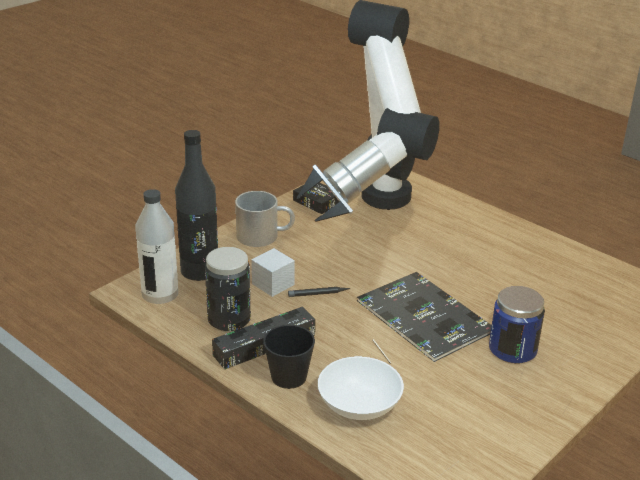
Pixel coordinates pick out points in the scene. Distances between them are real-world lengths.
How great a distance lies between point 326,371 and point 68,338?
1.289m

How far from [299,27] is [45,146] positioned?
1.615 m

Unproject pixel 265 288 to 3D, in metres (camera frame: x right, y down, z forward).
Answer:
(-0.105, 0.093, 1.860)

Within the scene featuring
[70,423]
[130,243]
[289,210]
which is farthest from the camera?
[130,243]

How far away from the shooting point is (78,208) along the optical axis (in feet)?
10.757

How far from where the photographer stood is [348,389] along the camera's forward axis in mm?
1630

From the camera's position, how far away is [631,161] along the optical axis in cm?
364.9

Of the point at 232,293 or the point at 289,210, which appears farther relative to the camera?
the point at 289,210

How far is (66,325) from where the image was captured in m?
2.739

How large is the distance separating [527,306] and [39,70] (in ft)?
10.403

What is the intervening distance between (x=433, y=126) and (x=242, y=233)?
0.461 metres

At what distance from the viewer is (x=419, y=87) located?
4.189 m

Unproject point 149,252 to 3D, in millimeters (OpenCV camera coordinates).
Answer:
(-311, 23, 1767)

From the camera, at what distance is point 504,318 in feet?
5.443

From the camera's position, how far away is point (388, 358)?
1.707 metres

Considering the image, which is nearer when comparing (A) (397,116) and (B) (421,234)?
(A) (397,116)

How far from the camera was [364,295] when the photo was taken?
1.850 m
